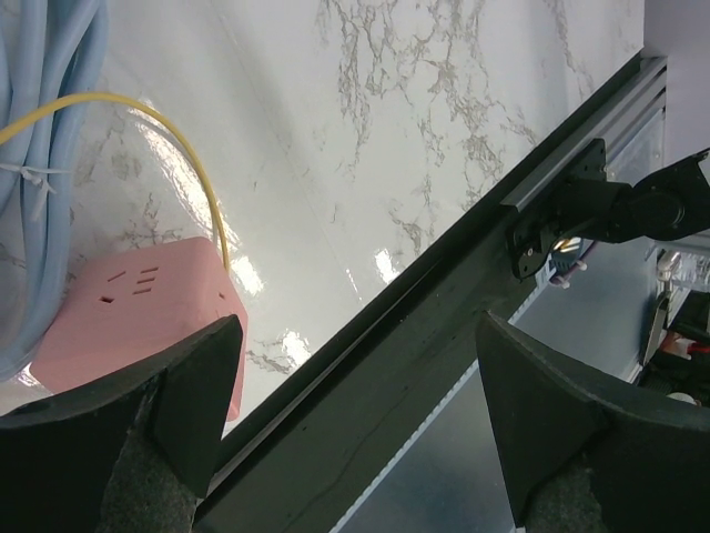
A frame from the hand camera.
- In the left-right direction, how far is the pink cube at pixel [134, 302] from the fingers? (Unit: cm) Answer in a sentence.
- The side offset from the fingertips to the pink cube at pixel [134, 302] works out to 8.5 centimeters to the left.
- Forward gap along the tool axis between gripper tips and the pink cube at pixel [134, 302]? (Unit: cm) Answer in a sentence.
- Looking down the gripper's axis, the fingertips are behind the pink cube at pixel [134, 302] by 1.5 centimeters.
